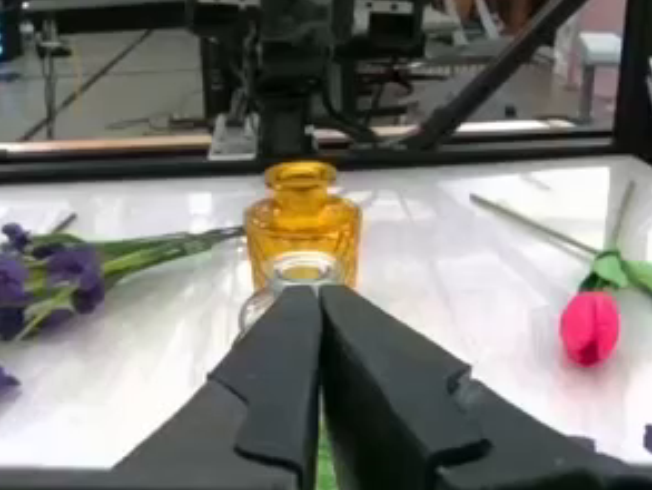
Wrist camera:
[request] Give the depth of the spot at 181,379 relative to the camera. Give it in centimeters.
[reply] Its depth is about 42 centimeters.
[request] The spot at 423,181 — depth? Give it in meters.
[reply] Approximately 0.72 meters.
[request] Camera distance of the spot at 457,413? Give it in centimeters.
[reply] It's 7 centimeters away.
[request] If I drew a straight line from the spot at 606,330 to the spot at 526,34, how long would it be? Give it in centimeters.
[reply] ~40 centimeters
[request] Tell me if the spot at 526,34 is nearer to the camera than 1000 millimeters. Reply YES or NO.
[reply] YES.
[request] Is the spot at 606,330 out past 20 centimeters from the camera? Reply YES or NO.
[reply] YES.
